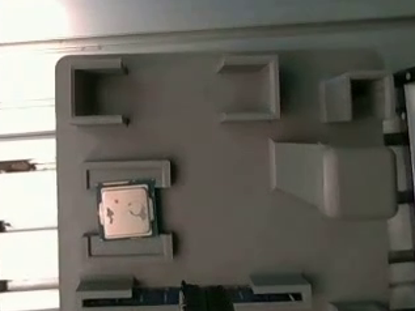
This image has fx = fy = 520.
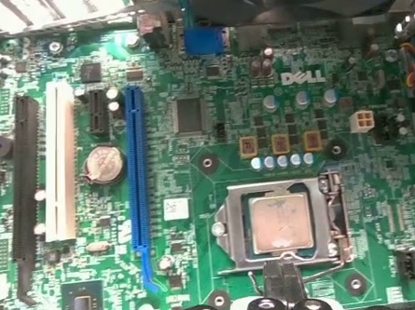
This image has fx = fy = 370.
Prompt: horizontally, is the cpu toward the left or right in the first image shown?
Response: left

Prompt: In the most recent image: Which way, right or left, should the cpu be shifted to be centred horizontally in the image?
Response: left

